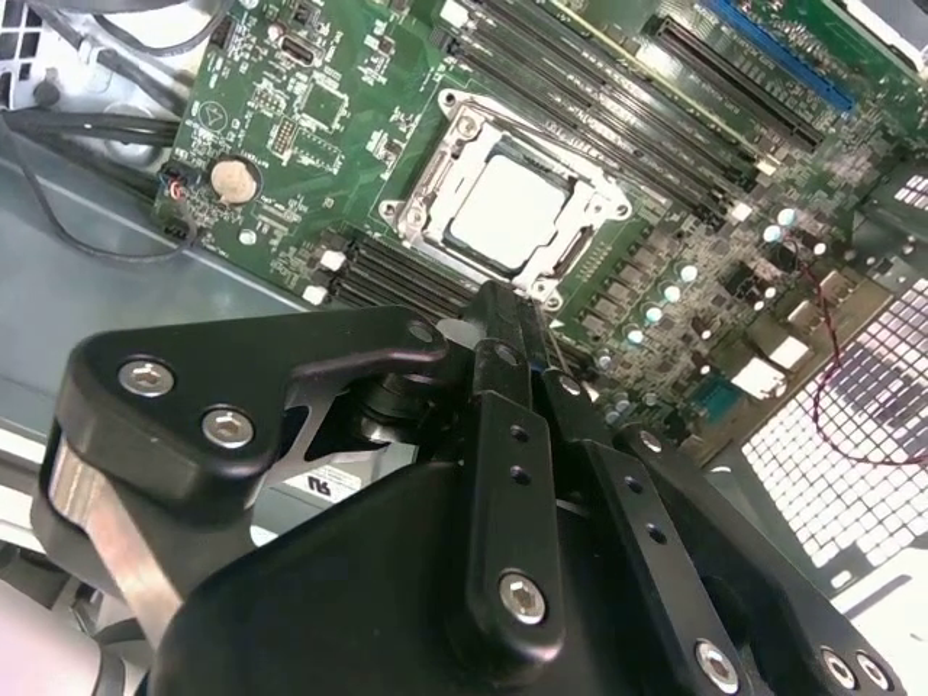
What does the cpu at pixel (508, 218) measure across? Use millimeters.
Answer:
43 millimeters
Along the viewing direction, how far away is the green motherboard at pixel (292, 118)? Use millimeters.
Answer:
252 millimeters
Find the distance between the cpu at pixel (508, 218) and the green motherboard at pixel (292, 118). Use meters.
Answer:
0.106 meters
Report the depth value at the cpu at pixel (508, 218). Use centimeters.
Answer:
26.5 centimeters
